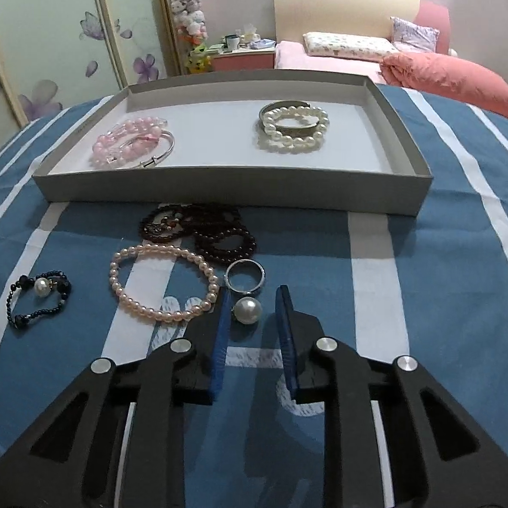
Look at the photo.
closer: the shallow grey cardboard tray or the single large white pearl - the single large white pearl
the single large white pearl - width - 1.4 centimetres
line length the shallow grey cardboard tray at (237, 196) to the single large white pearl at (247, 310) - 7.5 centimetres
